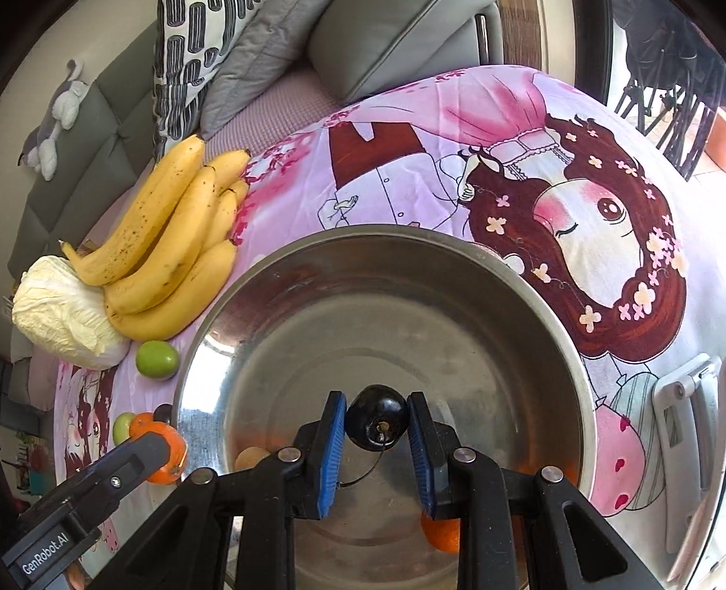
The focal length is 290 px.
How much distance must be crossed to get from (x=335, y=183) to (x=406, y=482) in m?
0.226

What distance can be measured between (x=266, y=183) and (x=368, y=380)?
23.5cm

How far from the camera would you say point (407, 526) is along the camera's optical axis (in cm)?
11.4

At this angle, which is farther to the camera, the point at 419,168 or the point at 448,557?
the point at 419,168

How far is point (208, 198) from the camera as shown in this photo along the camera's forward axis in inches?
8.36

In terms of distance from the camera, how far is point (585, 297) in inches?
4.90

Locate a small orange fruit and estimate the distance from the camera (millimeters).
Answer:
(443, 534), 86 millimeters

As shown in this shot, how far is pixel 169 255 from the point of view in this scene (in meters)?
0.201

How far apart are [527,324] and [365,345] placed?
89 mm

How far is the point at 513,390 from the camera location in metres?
0.122

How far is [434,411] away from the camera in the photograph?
13.6 centimetres

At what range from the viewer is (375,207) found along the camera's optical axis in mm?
207

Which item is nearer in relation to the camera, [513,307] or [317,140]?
[513,307]

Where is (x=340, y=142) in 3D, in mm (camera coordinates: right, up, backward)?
(-23, 155, -267)

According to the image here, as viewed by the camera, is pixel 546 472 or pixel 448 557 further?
pixel 448 557

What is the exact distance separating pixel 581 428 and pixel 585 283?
0.271ft

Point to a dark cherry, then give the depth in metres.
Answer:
(376, 419), 0.107 metres

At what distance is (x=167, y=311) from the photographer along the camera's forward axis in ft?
0.735

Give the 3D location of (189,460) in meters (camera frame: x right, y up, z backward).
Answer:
(-0.117, -0.106, -0.145)
